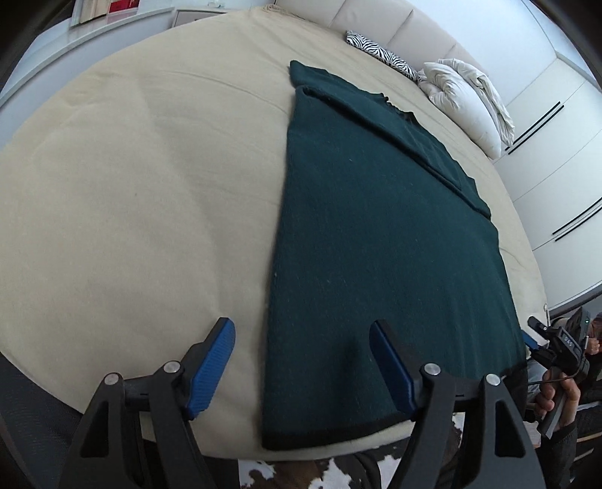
Q1. Where along the depth axis is the surface at column 409, row 362, counting from the camera? A rough figure will do. Spell it out.
A1. Eight centimetres

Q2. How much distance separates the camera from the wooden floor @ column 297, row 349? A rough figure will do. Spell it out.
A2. No wooden floor in view

